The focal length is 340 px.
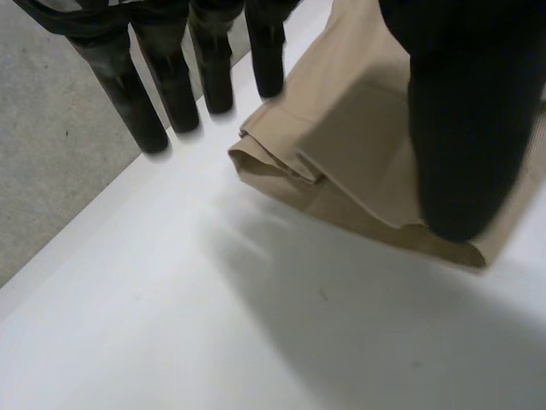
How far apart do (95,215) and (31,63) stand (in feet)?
0.776

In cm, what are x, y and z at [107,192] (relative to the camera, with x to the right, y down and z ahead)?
(-27.3, -2.5, 54.6)

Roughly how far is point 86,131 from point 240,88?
0.847ft

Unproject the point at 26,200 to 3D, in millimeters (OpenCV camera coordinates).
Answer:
(-389, -12, 523)

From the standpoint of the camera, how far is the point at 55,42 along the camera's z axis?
48.7cm

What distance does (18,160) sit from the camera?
1.652 feet

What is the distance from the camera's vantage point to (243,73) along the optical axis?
1.853ft

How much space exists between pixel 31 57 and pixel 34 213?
234 mm

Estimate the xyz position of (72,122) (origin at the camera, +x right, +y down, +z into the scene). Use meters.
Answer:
(-0.318, -0.135, 0.524)

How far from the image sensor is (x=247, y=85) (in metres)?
0.524

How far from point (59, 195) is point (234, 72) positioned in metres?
0.362

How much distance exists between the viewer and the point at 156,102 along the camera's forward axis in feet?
1.889

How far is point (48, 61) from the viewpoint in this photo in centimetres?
48.9

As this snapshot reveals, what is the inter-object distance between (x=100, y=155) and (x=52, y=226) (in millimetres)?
142

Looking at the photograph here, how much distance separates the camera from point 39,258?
0.513 m

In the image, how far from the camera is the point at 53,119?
511 mm

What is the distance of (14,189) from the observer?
51.0 centimetres

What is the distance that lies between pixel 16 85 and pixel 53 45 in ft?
0.257
